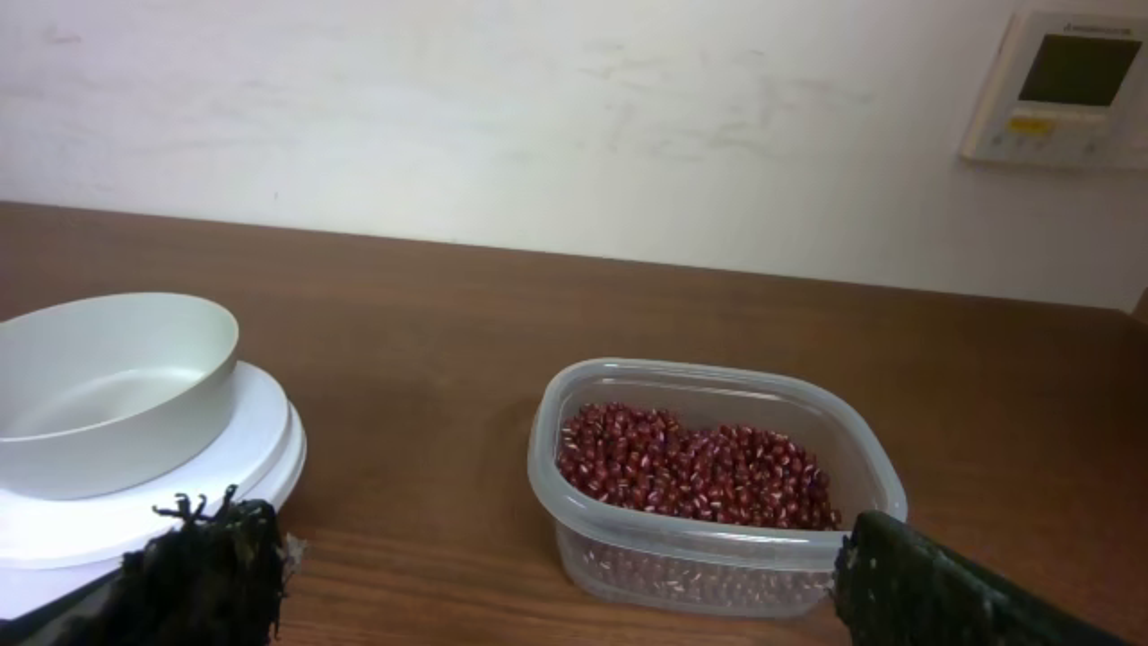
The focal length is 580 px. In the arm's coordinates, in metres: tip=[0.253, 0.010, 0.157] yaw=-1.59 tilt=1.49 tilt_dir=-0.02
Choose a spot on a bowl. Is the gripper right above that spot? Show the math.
Bowl: pixel (117, 366)
Going straight down, the gripper lands: below the picture
Gap right in the picture ~ -0.242 m
Gap up in the picture ~ 0.194 m
Picture right, in the arm's axes = (cos(yaw), sin(yaw)) = (cos(-1.59), sin(-1.59)) = (-0.019, -1.000)
Picture up, in the arm's axes = (-sin(yaw), cos(yaw)) = (1.000, -0.019)
Move = gap right * picture right + gap up * picture up = -0.242 * (-0.019, -1.000) + 0.194 * (1.000, -0.019) = (0.199, 0.238) m
Goal = tip + move = (0.253, 0.010) + (0.199, 0.238) = (0.452, 0.248) m
Length of the move = sqrt(0.199**2 + 0.238**2) = 0.310 m
Lined up (within 0.02 m)? 0.310 >= 0.02, so no
